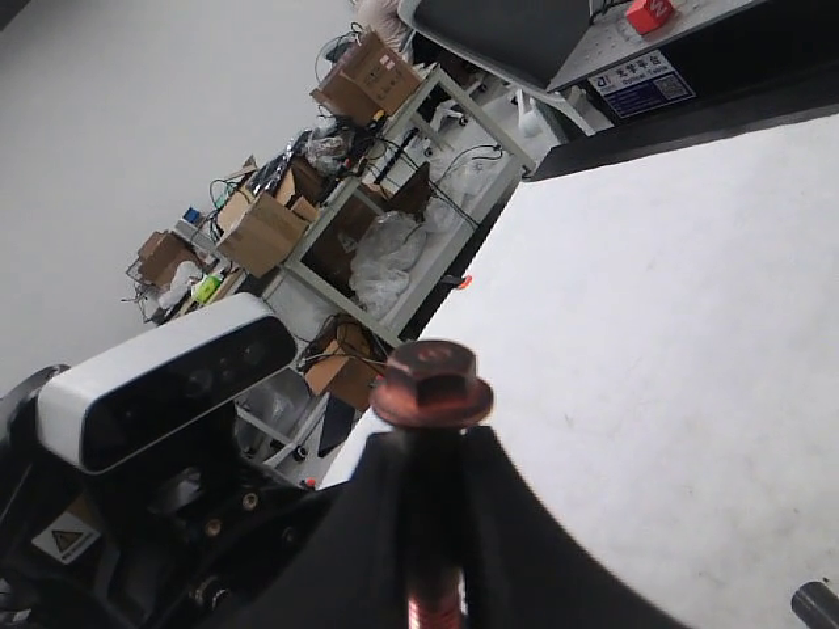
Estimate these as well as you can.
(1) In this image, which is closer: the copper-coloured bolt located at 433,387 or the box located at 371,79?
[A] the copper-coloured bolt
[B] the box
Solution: [A]
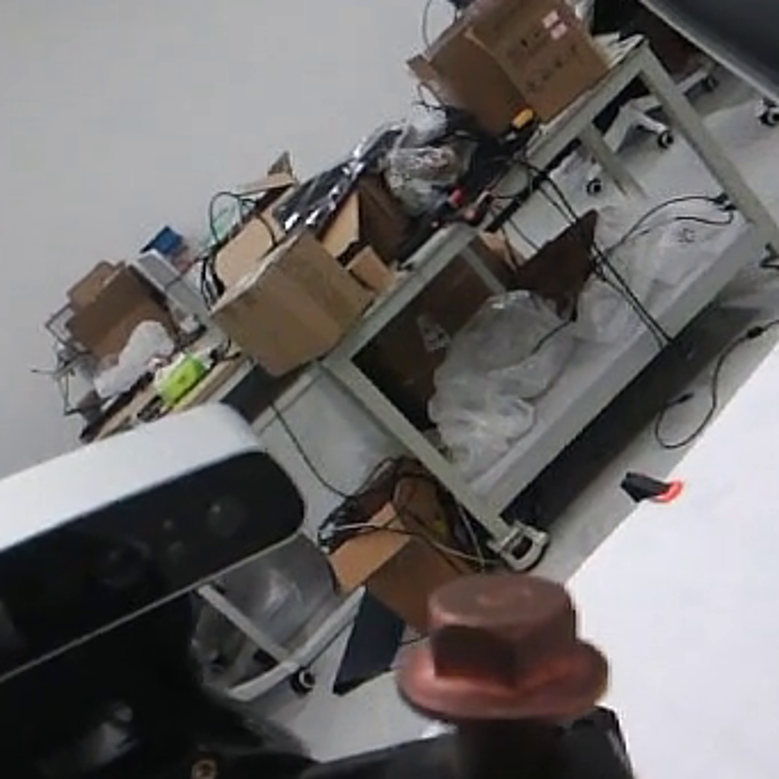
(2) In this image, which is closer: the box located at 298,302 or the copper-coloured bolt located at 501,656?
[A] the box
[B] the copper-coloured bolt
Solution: [B]
